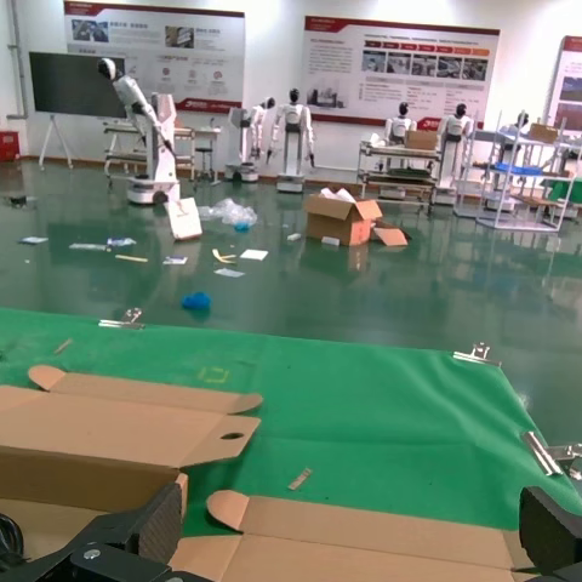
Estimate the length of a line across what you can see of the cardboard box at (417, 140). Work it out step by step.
True size ≈ 37.8 cm
Edges: (405, 140), (435, 140)
Size in pixels = 435 − 405 = 30 px
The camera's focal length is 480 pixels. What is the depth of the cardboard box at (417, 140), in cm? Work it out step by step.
Depth = focal length × true size / size in pixels = 480 × 37.8 / 30 = 604.8 cm
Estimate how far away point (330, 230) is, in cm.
437.0
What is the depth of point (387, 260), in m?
4.103
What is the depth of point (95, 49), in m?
6.291
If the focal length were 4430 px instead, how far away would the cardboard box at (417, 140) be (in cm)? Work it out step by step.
Depth = focal length × true size / size in pixels = 4430 × 37.8 / 30 = 5581.8 cm
